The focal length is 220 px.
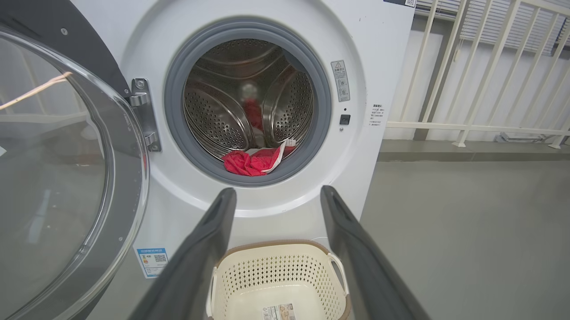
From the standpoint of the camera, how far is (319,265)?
0.583m

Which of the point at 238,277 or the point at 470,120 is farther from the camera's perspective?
the point at 470,120

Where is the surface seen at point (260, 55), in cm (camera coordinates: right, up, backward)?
(-8.3, 38.3, -70.2)

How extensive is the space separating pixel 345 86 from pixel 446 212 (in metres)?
0.917

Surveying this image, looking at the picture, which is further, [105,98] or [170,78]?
[170,78]

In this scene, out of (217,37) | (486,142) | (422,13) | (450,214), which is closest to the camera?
(217,37)

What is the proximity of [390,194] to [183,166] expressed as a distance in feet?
3.332

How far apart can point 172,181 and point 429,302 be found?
0.756 meters

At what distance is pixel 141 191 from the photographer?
294mm

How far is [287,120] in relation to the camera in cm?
81.4

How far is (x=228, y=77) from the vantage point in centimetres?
73.5

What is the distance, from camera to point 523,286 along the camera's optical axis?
2.113 ft

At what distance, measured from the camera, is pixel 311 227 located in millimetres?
595

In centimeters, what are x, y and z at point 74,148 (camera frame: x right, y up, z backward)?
(-27.1, 3.0, -26.4)

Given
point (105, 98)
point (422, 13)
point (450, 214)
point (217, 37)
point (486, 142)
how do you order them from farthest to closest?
1. point (486, 142)
2. point (422, 13)
3. point (450, 214)
4. point (217, 37)
5. point (105, 98)

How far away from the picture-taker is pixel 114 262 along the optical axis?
27.3cm

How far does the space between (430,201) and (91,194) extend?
50.43 inches

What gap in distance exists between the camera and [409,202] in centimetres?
106.0

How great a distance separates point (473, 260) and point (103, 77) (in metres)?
1.133

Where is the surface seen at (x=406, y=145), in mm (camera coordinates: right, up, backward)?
(913, 199, -1621)

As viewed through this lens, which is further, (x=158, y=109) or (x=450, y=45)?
(x=450, y=45)

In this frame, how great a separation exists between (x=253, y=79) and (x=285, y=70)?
0.116 m

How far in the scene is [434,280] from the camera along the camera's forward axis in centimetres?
66.7
